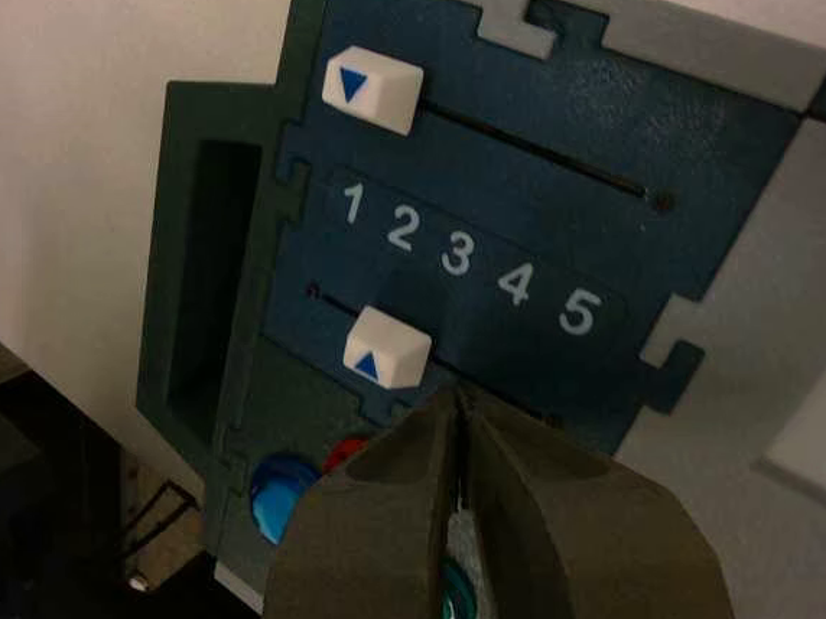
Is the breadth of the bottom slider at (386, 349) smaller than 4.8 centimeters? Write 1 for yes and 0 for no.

1

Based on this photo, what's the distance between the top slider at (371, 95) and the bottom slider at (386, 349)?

About 5.5 centimeters.

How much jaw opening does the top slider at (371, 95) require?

Probably around 1.9 centimeters.

